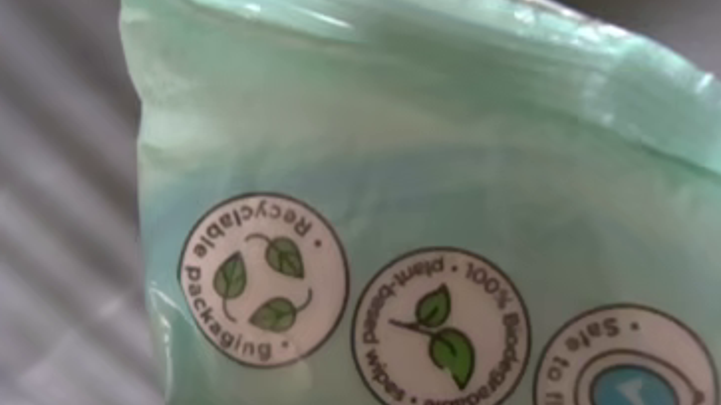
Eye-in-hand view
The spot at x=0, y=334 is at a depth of 0.15 m.
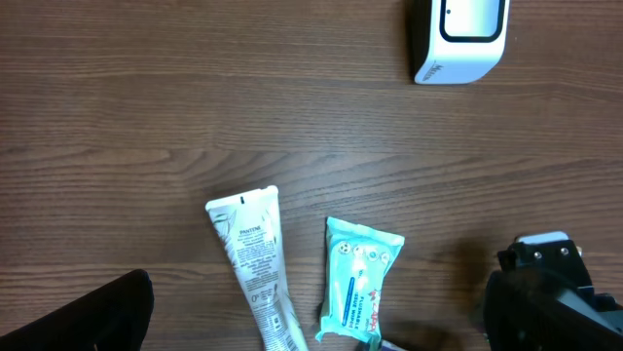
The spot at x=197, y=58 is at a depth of 0.37 m.
